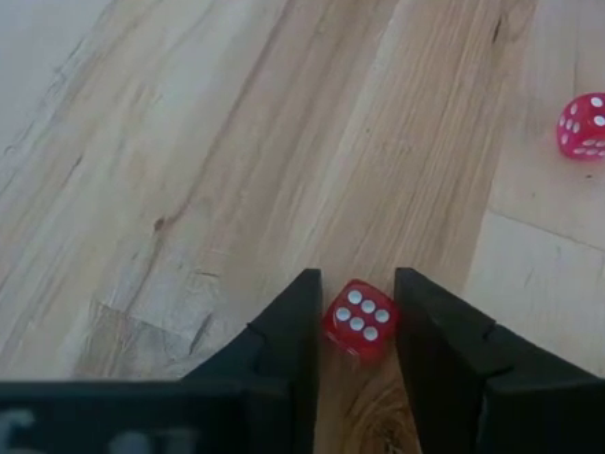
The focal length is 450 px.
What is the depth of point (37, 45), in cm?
13.2
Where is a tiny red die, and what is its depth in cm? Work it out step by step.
Pixel: (361, 316)
Opposite edges: (331, 303), (391, 336)
Size in the image = √((391 − 331)² + (336 − 303)²) = 68 px
Actual size ≈ 1.5 cm
Distance from the camera = focal length × actual size / size in the image = 450 × 1.5 / 68 = 9.9 cm
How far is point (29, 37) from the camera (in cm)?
13.3
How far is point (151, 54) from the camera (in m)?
0.13
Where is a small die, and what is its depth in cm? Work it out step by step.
Pixel: (596, 124)
Opposite edges: (595, 93), (595, 158)
Size in the image = 158 − 93 = 65 px
Actual size ≈ 1.7 cm
Distance from the camera = focal length × actual size / size in the image = 450 × 1.7 / 65 = 11.8 cm
